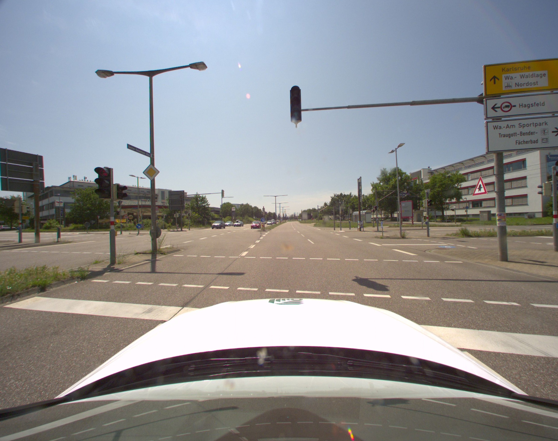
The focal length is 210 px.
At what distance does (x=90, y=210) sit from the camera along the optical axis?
143ft

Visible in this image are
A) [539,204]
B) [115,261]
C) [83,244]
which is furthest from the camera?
[539,204]

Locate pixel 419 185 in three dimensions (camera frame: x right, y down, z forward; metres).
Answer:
(38.57, -9.53, 58.97)

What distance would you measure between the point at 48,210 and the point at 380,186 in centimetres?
10759

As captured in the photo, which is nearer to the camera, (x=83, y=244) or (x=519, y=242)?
(x=519, y=242)

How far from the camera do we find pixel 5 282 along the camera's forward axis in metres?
4.51

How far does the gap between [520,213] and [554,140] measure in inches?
1856

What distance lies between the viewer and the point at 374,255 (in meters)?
8.76

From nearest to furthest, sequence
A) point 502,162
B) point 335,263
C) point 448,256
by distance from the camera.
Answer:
point 335,263 → point 448,256 → point 502,162

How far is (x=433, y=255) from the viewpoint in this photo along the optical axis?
339 inches

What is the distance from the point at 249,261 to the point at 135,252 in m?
6.26

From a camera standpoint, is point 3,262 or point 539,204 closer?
point 3,262

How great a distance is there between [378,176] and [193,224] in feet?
174

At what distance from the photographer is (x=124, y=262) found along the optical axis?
784 cm

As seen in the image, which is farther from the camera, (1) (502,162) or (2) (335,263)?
(1) (502,162)

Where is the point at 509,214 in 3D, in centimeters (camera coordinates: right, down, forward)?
(4365, -84, 4029)

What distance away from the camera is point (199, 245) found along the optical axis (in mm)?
13217

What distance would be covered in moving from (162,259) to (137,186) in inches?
876

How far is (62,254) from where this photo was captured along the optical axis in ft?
33.1

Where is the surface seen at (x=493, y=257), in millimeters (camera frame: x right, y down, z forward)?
(7870, 1402, 7810)

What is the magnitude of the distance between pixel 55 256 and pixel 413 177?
70905mm

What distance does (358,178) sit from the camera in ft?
89.2

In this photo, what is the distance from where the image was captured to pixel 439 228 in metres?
24.6
